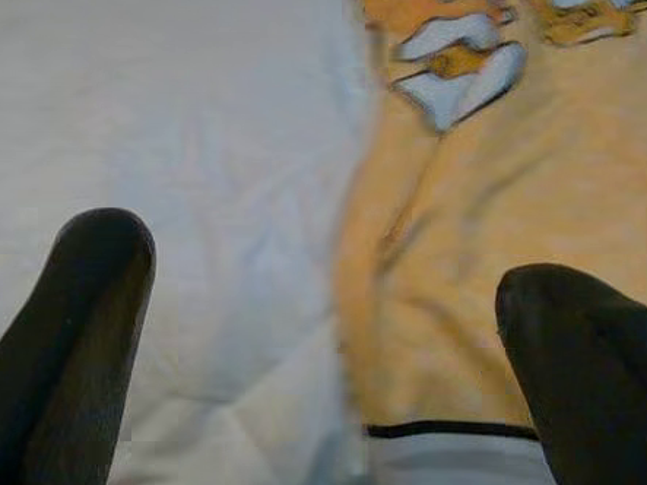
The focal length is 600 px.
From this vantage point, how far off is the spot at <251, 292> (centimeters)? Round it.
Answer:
Around 31cm.
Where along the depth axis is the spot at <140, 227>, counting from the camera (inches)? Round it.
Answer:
The camera is 4in from the spot at <140, 227>.
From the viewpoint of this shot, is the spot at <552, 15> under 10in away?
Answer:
no
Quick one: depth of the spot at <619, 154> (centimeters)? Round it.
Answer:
The camera is 36cm from the spot at <619, 154>.
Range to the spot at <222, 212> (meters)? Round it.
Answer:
About 0.35m.
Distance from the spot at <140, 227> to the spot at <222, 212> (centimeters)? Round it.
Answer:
About 26cm, straight-line.
